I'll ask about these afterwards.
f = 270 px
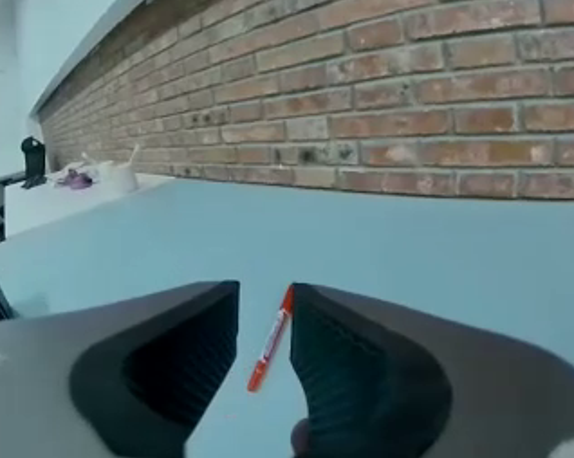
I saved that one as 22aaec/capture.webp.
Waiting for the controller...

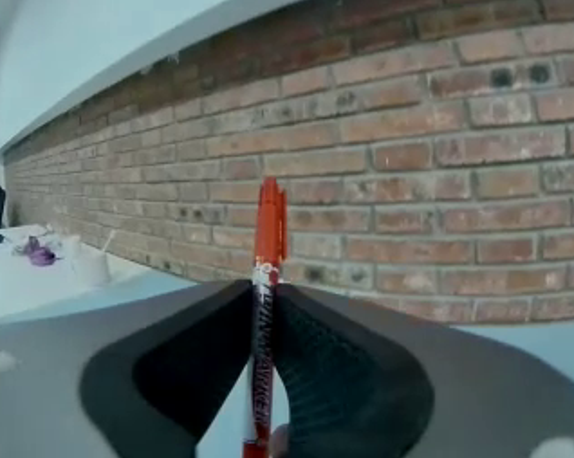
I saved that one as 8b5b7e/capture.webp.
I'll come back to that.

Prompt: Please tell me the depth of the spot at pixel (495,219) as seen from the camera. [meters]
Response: 0.406 m.

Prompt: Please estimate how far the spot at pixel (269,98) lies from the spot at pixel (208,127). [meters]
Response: 0.192 m.

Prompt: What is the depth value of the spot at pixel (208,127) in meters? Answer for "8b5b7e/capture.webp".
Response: 0.632 m.

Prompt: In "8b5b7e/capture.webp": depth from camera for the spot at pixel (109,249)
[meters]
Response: 1.019 m.

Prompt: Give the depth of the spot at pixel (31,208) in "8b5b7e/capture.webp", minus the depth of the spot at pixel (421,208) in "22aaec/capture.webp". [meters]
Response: 1.221 m.

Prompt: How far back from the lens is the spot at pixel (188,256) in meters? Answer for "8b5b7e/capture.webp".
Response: 0.771 m.

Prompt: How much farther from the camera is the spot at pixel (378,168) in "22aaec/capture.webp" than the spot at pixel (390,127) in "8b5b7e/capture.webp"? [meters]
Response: 0.073 m.

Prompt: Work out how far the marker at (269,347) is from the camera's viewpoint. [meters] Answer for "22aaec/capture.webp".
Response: 0.260 m.

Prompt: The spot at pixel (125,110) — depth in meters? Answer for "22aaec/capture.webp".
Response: 1.005 m.

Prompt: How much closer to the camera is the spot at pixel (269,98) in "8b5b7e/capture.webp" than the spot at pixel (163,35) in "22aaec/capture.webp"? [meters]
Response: 0.145 m.

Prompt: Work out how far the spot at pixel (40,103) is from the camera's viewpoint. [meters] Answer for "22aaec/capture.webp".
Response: 1.930 m.

